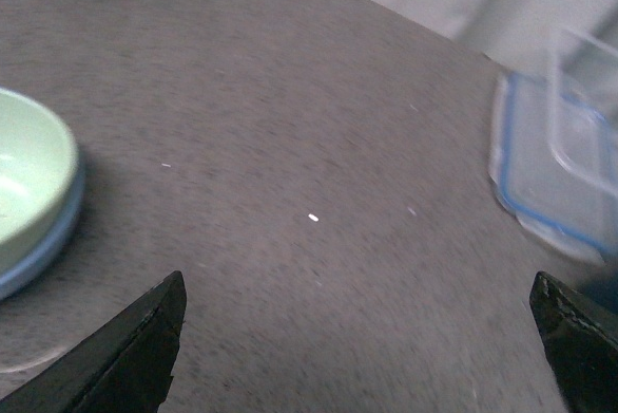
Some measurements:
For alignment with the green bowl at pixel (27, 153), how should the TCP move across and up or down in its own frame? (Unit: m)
left by 0.182 metres and down by 0.038 metres
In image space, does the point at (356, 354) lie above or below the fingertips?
below
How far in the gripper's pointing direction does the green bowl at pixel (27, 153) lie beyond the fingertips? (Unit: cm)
roughly 15.1 centimetres
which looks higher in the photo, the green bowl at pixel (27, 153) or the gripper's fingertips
the green bowl at pixel (27, 153)
